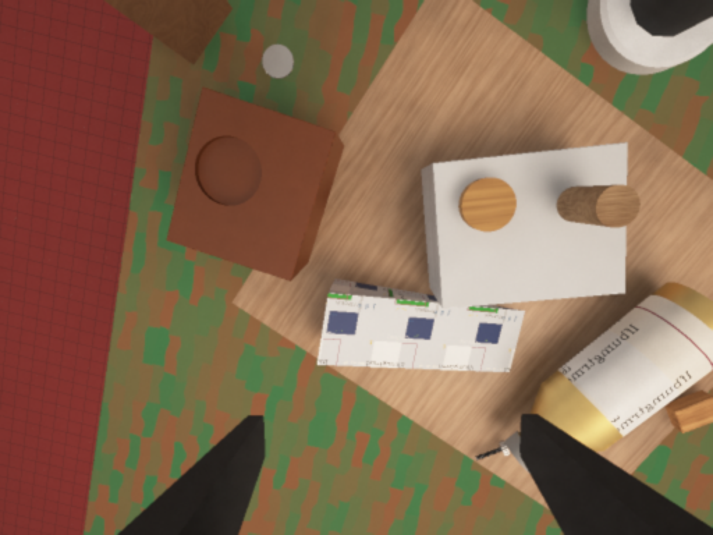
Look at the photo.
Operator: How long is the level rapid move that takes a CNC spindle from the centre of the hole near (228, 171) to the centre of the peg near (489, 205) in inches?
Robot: 6.5 inches
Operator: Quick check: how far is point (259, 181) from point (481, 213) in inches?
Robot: 5.6 inches
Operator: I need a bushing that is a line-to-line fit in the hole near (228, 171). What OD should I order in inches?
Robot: 1.7 inches
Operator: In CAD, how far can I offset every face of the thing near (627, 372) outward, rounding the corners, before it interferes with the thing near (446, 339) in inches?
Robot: 1.0 inches
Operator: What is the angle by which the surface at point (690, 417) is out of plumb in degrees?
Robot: 90 deg
